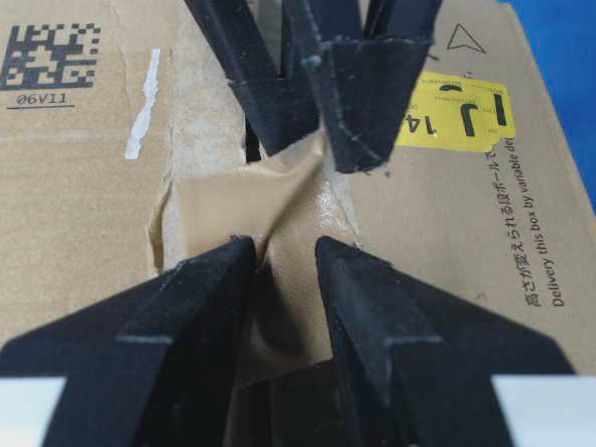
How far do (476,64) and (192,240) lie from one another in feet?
0.383

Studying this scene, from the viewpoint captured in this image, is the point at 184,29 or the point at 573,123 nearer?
the point at 184,29

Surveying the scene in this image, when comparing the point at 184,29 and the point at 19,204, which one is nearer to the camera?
the point at 19,204

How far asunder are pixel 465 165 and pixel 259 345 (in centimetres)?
8.4

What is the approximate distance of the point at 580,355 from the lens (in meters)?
0.171

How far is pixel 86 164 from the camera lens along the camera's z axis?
19.3 cm

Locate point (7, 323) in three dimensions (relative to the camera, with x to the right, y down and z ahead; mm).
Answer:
(-74, 26, 167)

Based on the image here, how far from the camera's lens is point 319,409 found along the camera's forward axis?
0.169 metres

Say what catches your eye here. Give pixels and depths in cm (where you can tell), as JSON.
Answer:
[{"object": "tape", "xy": [278, 199]}, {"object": "square code", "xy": [51, 57], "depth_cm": 21.6}]

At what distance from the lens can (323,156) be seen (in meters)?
0.176

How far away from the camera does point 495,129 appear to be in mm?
211

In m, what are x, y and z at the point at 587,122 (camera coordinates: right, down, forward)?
(0.159, -0.055, 0.361)

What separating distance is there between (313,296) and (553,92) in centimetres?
25.9

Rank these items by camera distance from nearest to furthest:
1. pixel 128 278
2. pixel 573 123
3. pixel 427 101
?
pixel 128 278
pixel 427 101
pixel 573 123

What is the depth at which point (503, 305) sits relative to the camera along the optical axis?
0.176 metres

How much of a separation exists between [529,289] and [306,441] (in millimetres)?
74

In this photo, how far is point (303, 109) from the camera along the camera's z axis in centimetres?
16.7

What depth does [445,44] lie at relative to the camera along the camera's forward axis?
226 mm
